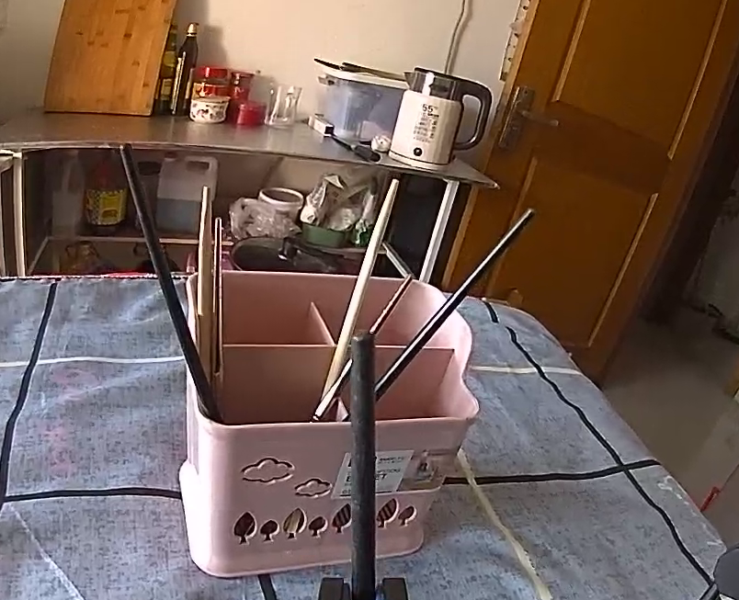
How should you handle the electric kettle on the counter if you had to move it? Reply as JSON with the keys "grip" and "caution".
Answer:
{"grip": "hold it by its handle", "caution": "keep it upright, as it may contain hot water"}
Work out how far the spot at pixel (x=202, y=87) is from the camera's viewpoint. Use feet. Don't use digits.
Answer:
Five feet.
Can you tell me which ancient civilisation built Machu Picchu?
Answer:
Machu Picchu was built by the Inca.
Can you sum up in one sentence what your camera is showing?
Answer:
A divided holder with several thin sticks in it stands on a cloth-covered table, with a cluttered counter and a door in the background.
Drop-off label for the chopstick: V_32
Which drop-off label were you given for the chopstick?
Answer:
V_32
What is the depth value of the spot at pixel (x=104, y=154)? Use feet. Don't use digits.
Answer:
Five feet.
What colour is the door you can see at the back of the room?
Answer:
The door is brown.
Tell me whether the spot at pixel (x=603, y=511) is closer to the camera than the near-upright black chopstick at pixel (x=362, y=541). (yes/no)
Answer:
No.
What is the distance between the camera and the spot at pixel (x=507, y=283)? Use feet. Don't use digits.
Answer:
Six feet.
